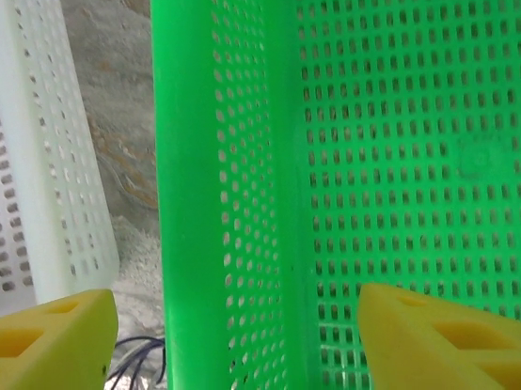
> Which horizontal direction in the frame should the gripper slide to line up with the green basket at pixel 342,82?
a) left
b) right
b
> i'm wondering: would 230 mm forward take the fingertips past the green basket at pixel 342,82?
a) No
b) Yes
b
